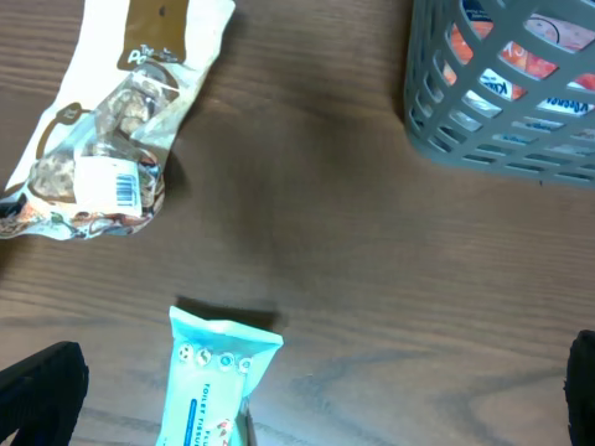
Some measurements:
more distant of pixel <363, 97> / pixel <190, 87>: Pixel <363, 97>
d_depth(pixel <130, 27>, pixel <207, 394>): 77 millimetres
pixel <305, 233> depth (from camera): 324 millimetres
pixel <311, 118> compared to pixel <546, 51>, nearer: Pixel <546, 51>
pixel <207, 394> distance from pixel <190, 87>: 221 millimetres
